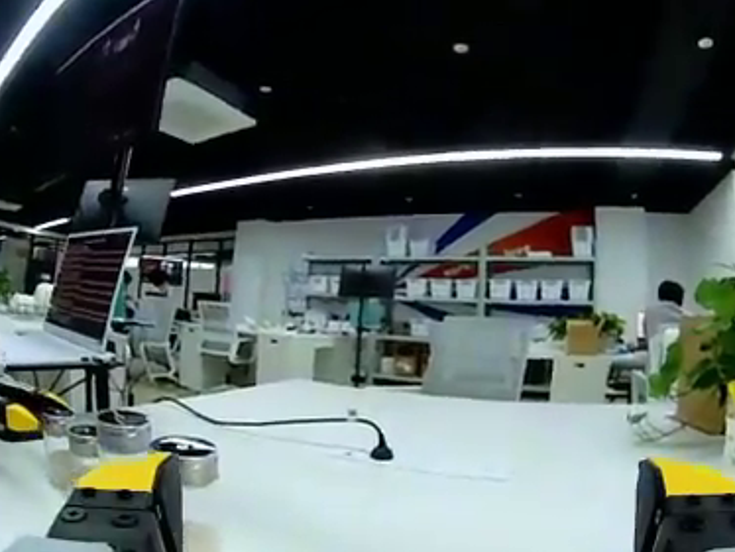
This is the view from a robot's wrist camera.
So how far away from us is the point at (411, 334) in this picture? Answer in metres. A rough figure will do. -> 5.5
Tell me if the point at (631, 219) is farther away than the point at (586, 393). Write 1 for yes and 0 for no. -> 1
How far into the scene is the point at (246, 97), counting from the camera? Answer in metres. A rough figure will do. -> 3.0
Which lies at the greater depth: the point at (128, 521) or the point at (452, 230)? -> point at (452, 230)
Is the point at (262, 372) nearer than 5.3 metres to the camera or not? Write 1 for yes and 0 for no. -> 1
